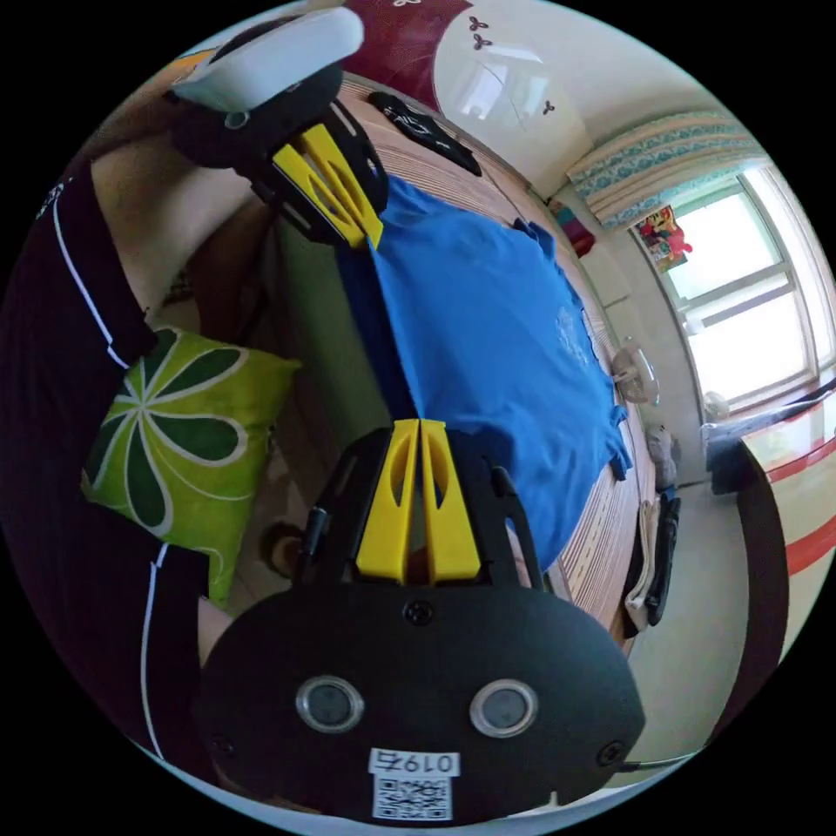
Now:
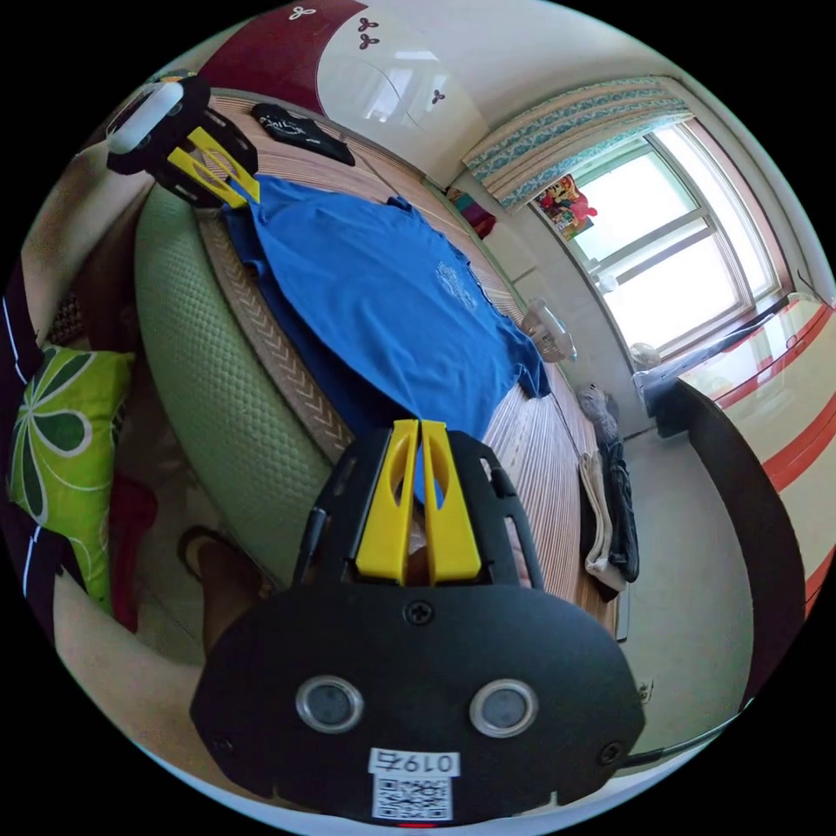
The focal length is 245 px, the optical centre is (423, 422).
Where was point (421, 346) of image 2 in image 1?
[566, 404]
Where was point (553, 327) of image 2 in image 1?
[644, 371]
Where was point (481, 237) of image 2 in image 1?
[578, 255]
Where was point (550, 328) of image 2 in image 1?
[641, 372]
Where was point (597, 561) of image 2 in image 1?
[635, 599]
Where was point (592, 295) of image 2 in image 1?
[678, 335]
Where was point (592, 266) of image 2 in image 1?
[682, 304]
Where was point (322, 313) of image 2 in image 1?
[514, 376]
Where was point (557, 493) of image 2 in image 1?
[622, 535]
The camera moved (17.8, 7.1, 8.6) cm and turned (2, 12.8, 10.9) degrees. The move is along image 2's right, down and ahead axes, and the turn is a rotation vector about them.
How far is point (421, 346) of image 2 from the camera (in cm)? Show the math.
In image 1: (566, 404)
Lens distortion: too large to triangulate
Depth ≈ 42.1 cm
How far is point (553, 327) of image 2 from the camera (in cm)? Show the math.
In image 1: (644, 371)
Lens distortion: too large to triangulate
Depth ≈ 110.9 cm
